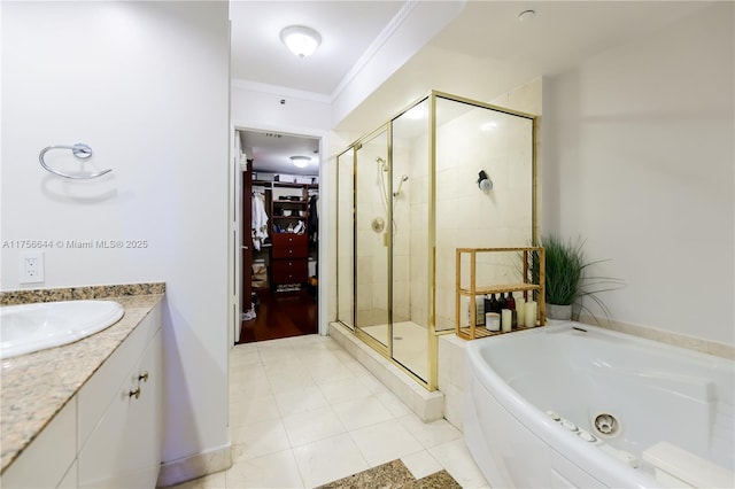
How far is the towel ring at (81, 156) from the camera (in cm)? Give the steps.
Opposite edges: (42, 168), (111, 168)
True size: about 27.6 cm
Apparent size = 111 - 42 = 69 px
Focal length: about 320 px
Depth = focal length * true size / apparent size = 320 * 27.6 / 69 = 128.0 cm
